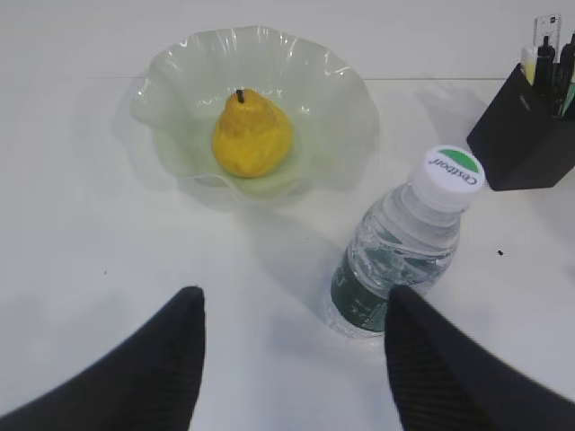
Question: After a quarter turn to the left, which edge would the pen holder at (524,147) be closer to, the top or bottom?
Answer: top

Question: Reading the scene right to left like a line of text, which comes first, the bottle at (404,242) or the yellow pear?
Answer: the bottle

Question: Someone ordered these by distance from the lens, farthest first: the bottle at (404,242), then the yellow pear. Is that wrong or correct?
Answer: wrong

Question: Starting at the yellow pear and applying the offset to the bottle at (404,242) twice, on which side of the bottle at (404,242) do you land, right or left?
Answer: right

